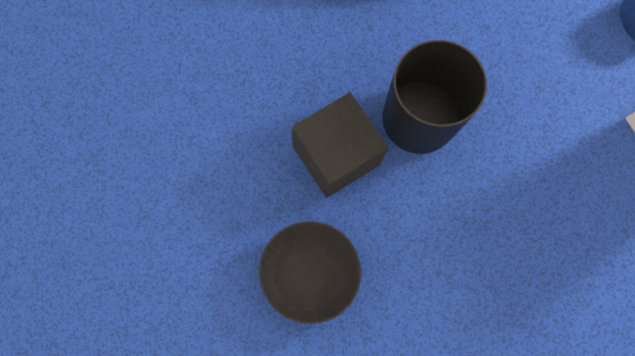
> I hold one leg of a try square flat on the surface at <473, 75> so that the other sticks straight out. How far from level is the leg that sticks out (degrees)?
1°
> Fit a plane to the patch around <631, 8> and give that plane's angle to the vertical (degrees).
0°
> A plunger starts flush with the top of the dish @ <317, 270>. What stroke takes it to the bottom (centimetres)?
2.1 centimetres
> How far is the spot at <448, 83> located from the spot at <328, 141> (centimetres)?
12.5 centimetres
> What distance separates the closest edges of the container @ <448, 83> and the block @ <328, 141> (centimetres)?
1.8 centimetres
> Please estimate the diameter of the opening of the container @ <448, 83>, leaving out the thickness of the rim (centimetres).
6.6 centimetres
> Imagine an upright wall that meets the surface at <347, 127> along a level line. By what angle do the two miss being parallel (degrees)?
90°
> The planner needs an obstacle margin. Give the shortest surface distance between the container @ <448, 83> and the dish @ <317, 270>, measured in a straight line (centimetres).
9.3 centimetres
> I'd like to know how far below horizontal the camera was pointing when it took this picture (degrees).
76°
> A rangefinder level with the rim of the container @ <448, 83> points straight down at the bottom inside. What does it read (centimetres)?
7.6 centimetres
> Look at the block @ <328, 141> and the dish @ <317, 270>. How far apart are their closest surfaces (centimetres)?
2.6 centimetres
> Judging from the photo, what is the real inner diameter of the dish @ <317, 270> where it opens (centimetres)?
7.9 centimetres
